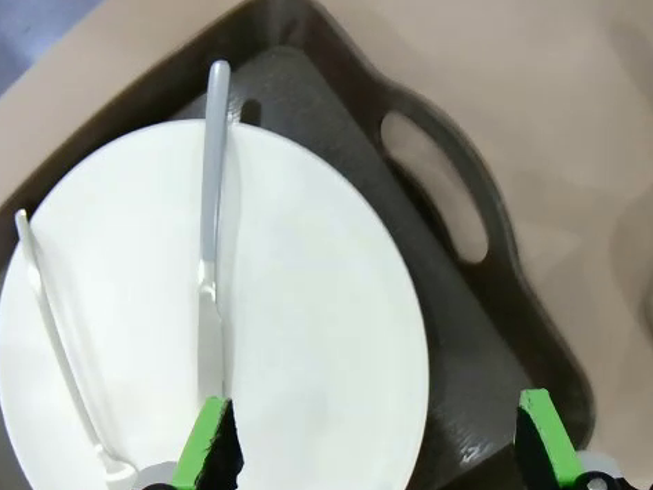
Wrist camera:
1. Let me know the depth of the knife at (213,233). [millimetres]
243
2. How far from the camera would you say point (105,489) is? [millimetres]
245
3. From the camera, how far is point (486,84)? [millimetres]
251
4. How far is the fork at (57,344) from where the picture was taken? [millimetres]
254
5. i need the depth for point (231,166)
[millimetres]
246
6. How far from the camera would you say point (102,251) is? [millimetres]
262
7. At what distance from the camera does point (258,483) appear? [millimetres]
229
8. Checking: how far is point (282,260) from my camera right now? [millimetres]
238
